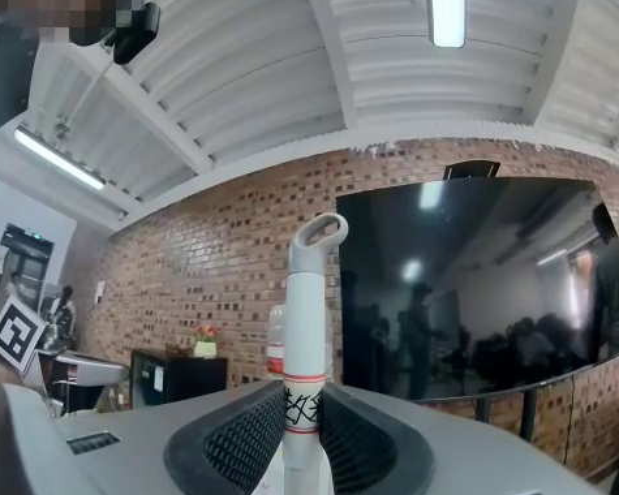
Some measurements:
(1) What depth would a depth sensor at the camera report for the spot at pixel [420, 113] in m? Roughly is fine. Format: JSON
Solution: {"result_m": 1.6}
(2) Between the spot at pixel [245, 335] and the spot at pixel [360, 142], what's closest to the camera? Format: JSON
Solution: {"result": "spot at pixel [245, 335]"}
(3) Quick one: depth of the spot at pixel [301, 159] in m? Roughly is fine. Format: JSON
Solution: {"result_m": 1.6}
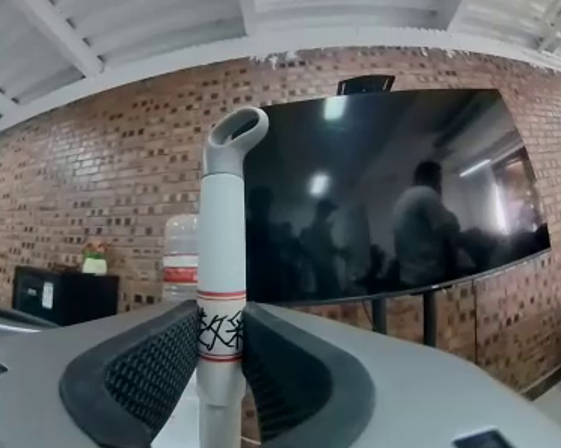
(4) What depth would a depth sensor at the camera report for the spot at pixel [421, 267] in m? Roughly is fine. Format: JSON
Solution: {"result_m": 0.7}
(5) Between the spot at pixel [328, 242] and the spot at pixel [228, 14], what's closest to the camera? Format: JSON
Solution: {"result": "spot at pixel [328, 242]"}
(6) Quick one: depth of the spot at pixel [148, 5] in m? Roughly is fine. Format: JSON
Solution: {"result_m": 1.0}
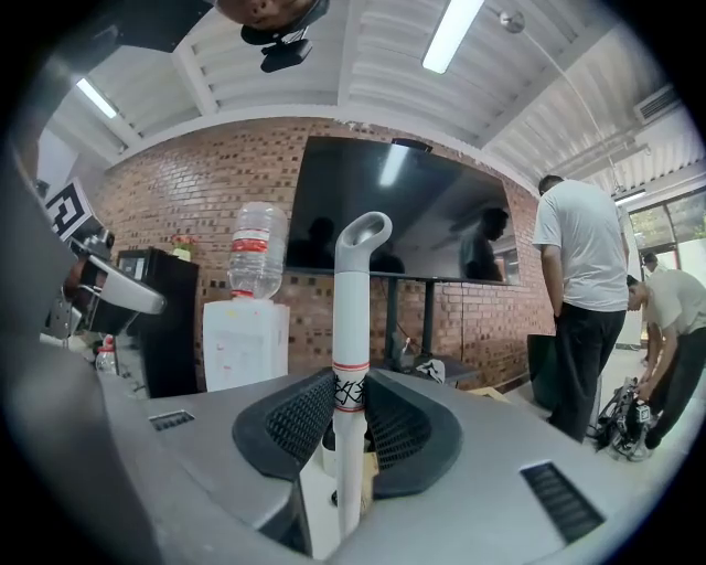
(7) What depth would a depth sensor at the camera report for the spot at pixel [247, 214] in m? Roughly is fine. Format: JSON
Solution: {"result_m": 0.7}
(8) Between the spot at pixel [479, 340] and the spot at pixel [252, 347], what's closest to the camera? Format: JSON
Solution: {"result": "spot at pixel [252, 347]"}
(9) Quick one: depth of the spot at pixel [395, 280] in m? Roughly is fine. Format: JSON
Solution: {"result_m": 0.8}
